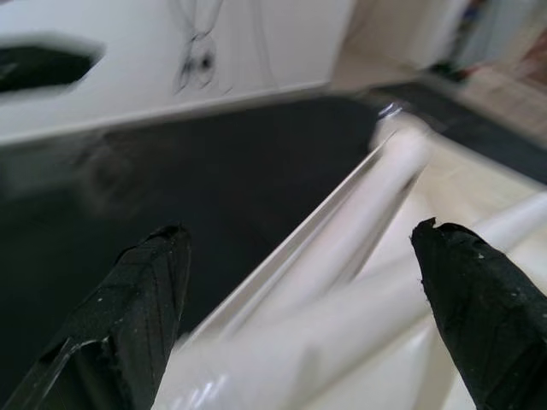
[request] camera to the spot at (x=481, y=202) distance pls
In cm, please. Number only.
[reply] 36.6
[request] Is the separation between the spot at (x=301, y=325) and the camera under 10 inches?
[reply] Yes
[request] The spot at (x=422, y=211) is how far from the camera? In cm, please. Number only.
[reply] 33.2
